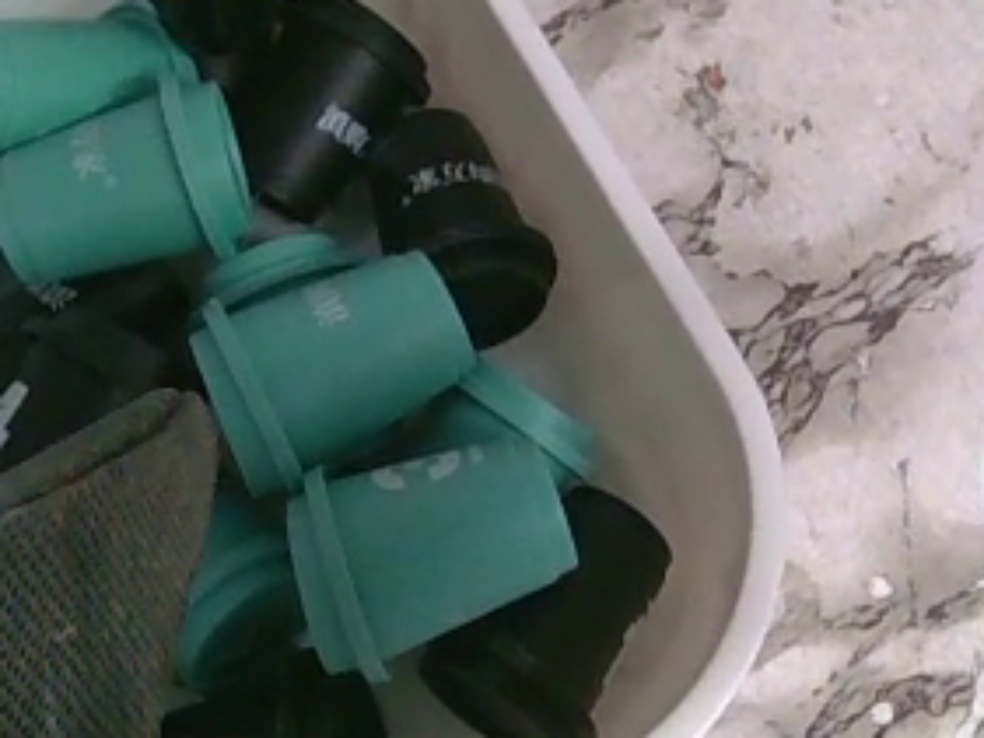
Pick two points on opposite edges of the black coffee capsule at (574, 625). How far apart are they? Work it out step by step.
True size ≈ 4.7 cm
Edge pixels: (481, 728), (660, 531)
Size in the image = √((660 − 481)² + (728 − 531)²) = 266 px
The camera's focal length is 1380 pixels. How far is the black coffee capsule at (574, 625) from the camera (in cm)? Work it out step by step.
Depth = focal length × true size ÷ size in the image = 1380 × 4.7 ÷ 266 = 24.4 cm
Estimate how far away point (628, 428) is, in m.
0.27
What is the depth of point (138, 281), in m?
0.25
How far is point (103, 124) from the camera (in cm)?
24.6
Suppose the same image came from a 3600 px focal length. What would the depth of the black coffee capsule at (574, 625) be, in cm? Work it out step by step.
Depth = focal length × true size ÷ size in the image = 3600 × 4.7 ÷ 266 = 63.6 cm
